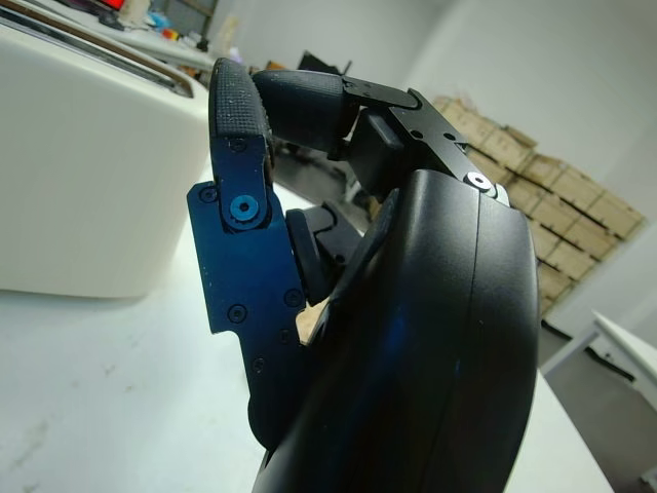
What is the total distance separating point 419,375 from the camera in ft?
0.163

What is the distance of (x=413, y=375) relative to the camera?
1.96 inches
